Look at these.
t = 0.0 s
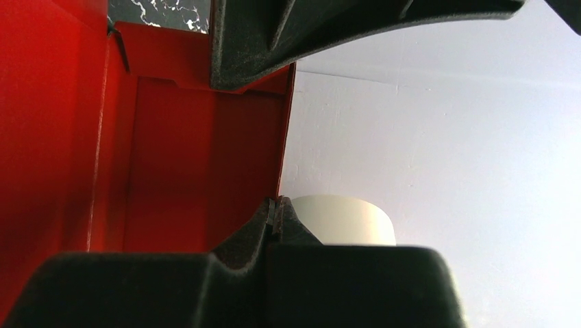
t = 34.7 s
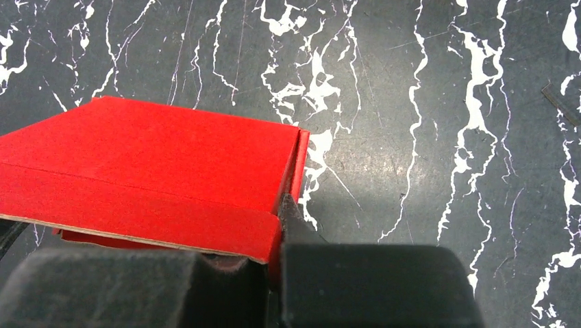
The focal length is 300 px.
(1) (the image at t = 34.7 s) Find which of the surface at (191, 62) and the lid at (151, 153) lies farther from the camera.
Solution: The surface at (191, 62) is more distant.
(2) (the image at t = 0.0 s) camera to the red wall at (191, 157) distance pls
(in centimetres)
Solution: That's 15.0 centimetres.
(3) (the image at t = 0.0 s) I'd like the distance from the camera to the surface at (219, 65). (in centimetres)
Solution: The surface at (219, 65) sits about 12.0 centimetres away.
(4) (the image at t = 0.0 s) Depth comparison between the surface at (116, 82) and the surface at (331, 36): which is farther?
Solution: That would be the surface at (116, 82).
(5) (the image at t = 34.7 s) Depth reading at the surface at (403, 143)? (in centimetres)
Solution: Somewhere near 18.4 centimetres.
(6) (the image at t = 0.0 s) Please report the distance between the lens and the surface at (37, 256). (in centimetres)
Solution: Around 10.2 centimetres.
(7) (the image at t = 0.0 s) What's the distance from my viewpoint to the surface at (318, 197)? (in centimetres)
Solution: It's roughly 52.6 centimetres from the lens.
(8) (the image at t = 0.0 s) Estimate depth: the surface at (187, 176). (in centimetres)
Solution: Somewhere near 15.0 centimetres.
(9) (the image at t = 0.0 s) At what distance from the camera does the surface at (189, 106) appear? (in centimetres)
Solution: 14.7 centimetres.
